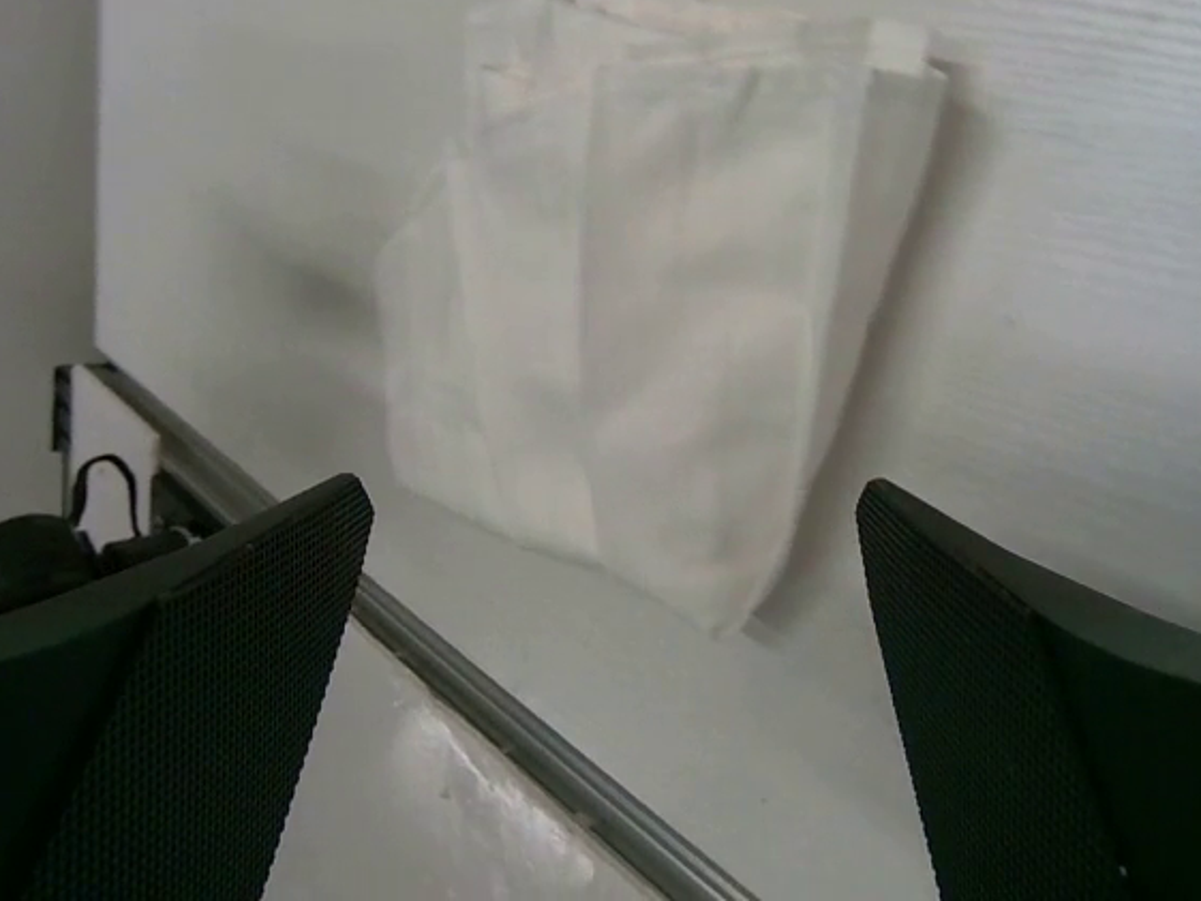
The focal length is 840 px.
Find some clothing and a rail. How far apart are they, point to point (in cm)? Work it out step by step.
Clothing: pixel (645, 302), depth ≈ 27.6 cm
Rail: pixel (495, 709), depth ≈ 42.0 cm
Offset in the image plane ≈ 20.2 cm
Depth offset = 42.0 - 27.6 = 14.4 cm
Total distance = sqrt(offset in the image plane^2 + depth offset^2) = sqrt(20.2^2 + 14.4^2) = 24.8 cm
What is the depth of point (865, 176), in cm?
22.8
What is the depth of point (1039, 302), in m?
0.235
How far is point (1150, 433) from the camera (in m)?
0.221
